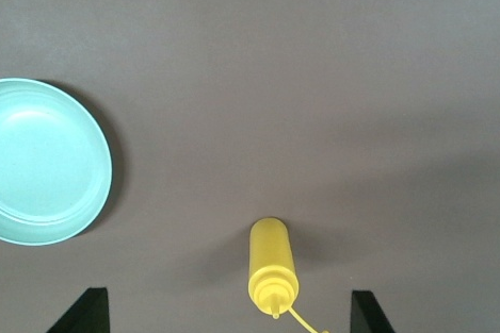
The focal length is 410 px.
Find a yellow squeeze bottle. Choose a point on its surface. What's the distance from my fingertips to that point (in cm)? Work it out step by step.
Where the fingertips would meet: at (233, 299), depth ≈ 16.4 cm
Yellow squeeze bottle: at (273, 283), depth ≈ 38.4 cm
Ahead = object depth − fingertip depth = 38.4 − 16.4 = 22.0 cm
Right of the fingertips ≈ 2.3 cm
Down from the fingertips ≈ 6.5 cm
Distance = √(ahead² + right² + down²) = √(22.0² + 2.3² + 6.5²) = 23.1 cm
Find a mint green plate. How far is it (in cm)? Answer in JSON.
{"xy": [25, 159], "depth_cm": 48.9}
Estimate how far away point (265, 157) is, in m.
0.500
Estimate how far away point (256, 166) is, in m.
0.502
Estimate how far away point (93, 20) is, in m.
0.464
